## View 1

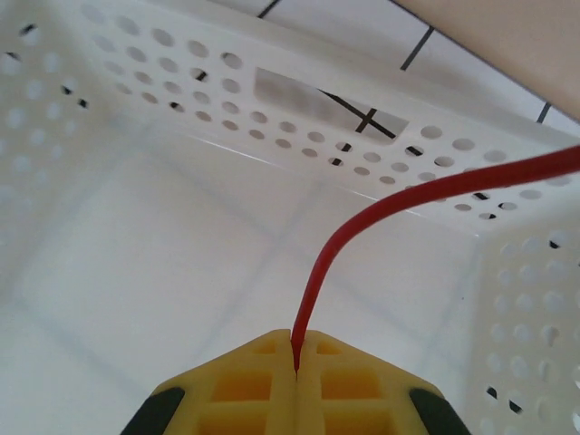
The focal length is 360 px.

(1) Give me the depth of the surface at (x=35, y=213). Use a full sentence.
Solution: The picture puts the surface at (x=35, y=213) at a depth of 0.177 m.
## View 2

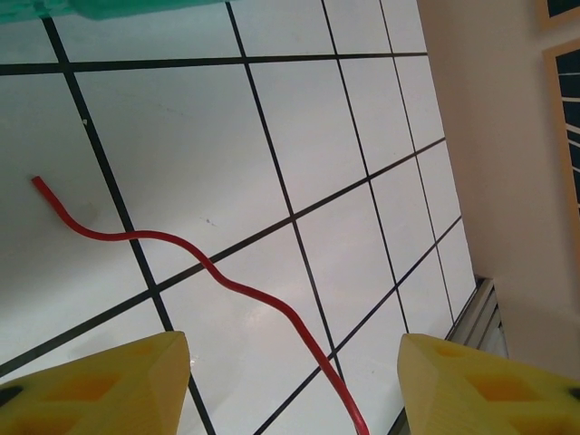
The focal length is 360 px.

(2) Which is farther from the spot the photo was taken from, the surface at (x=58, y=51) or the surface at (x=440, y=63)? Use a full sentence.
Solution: Of the surface at (x=58, y=51) and the surface at (x=440, y=63), the more distant from the viewpoint is the surface at (x=440, y=63).
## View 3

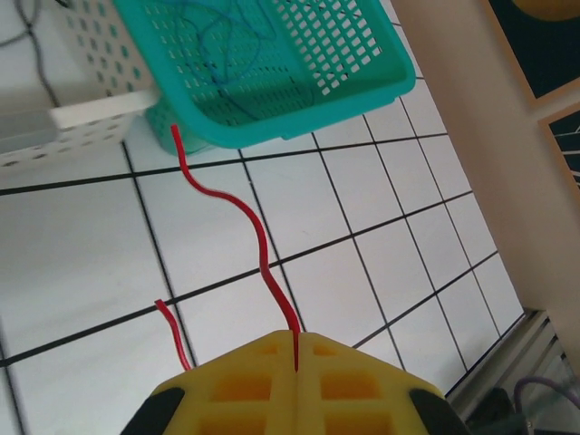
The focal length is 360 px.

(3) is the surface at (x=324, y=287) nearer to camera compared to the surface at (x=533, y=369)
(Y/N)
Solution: Y
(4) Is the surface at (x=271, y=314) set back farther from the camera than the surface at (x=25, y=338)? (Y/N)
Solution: Y
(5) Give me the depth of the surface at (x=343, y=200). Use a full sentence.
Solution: In camera coordinates, the surface at (x=343, y=200) has a depth of 0.390 m.
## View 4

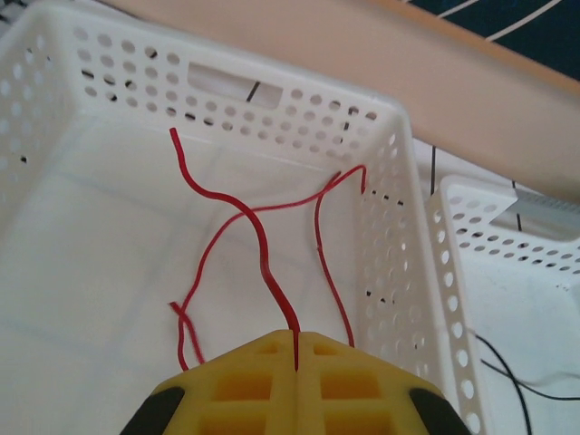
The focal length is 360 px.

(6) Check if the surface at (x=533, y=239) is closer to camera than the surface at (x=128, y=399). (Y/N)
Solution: N
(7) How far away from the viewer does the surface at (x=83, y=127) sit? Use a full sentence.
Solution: Measured from the camera, the surface at (x=83, y=127) is 0.270 m away.
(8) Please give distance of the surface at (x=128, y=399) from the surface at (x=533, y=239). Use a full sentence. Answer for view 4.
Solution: Taking depth into account, the surface at (x=128, y=399) and the surface at (x=533, y=239) are 0.304 m apart.
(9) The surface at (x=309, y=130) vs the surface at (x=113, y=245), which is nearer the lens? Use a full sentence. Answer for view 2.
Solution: Weighing the surface at (x=309, y=130) against the surface at (x=113, y=245) for camera distance, the nearer is the surface at (x=113, y=245).
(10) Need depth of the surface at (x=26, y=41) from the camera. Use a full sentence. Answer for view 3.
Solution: The surface at (x=26, y=41) sits 0.253 m from the camera.
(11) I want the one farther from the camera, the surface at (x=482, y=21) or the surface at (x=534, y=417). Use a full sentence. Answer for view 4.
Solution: Of the surface at (x=482, y=21) and the surface at (x=534, y=417), the more distant from the viewpoint is the surface at (x=482, y=21).
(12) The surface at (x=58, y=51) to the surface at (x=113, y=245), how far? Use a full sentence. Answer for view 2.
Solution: Measured in 3D, the distance from the surface at (x=58, y=51) to the surface at (x=113, y=245) is 0.081 m.
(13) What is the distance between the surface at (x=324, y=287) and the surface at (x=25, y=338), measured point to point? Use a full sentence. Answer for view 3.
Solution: From the surface at (x=324, y=287) to the surface at (x=25, y=338) it is 0.231 m.
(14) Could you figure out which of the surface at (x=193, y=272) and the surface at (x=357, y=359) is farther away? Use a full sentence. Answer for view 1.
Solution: Seen from the camera, of the surface at (x=193, y=272) and the surface at (x=357, y=359) the further one is the surface at (x=193, y=272).
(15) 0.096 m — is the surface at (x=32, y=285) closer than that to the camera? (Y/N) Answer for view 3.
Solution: N
